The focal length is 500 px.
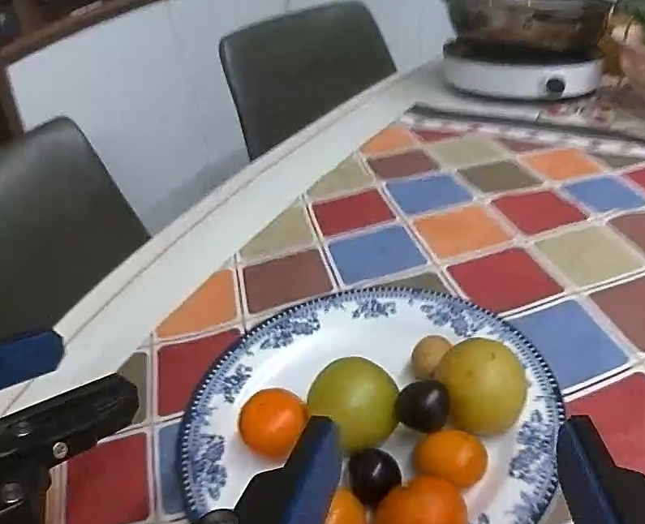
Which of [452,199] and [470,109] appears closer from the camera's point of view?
[452,199]

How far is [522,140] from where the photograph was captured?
0.54 m

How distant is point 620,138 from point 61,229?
0.82m

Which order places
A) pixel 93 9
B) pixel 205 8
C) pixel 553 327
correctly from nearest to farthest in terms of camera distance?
pixel 553 327 < pixel 93 9 < pixel 205 8

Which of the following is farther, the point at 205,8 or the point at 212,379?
the point at 205,8

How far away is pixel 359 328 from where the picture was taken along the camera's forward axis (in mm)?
328

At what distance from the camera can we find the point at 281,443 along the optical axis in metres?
0.25

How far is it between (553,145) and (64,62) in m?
0.86

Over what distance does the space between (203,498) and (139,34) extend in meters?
0.97

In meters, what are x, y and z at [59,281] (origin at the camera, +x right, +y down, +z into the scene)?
(-0.433, 0.024, 0.735)

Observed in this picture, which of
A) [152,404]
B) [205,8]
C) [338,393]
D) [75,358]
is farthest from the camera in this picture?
[205,8]

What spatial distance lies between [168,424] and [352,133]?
446 mm

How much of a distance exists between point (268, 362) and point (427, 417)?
0.12m

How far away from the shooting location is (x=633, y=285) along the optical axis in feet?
1.02

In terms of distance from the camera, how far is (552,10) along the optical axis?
20.53 inches

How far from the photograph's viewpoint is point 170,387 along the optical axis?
0.33 m

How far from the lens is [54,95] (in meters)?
0.82

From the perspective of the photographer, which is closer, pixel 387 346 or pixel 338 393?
pixel 338 393

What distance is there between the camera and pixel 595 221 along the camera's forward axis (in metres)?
0.38

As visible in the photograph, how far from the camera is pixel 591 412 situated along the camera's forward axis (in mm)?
240

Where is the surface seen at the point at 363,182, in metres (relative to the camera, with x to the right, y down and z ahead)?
(0.040, -0.081, 0.512)

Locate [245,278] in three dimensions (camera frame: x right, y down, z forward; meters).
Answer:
(-0.065, 0.013, 0.417)
